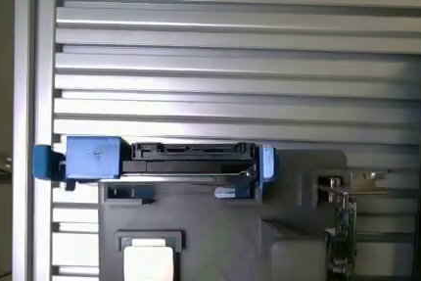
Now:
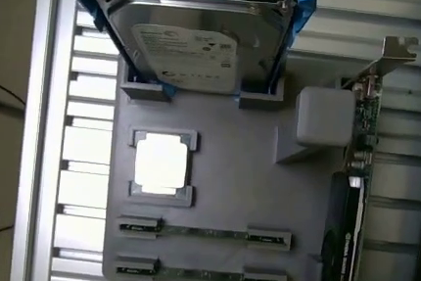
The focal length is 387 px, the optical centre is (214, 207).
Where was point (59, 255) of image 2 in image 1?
out of view
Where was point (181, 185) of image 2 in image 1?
out of view
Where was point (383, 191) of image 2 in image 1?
[369, 269]
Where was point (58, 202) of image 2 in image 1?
out of view
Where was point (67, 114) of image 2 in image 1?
[52, 220]
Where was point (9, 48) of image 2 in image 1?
out of view
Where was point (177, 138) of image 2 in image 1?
[162, 241]
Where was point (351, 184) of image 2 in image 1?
out of view
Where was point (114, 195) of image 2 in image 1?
out of view
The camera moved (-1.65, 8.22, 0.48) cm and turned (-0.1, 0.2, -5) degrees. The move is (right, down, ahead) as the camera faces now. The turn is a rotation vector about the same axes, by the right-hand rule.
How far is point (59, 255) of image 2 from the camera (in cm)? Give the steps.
Same point in image 1: out of view, so can't triangulate
Depth ≈ 35.2 cm
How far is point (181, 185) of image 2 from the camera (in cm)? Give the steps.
Same point in image 1: out of view, so can't triangulate
Depth ≈ 32.2 cm
